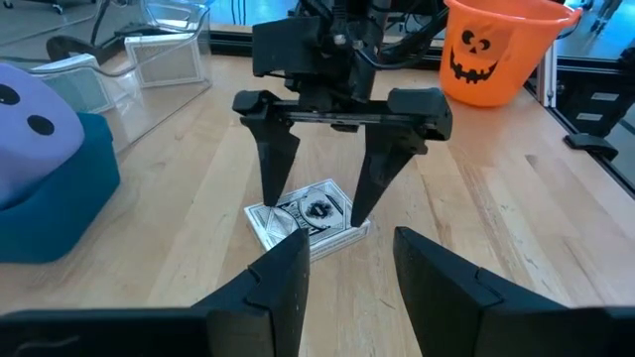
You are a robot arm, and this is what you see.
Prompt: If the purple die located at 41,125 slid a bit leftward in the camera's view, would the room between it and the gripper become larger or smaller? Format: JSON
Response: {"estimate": "larger"}

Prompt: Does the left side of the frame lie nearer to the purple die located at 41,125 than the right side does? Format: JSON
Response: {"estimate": "yes"}

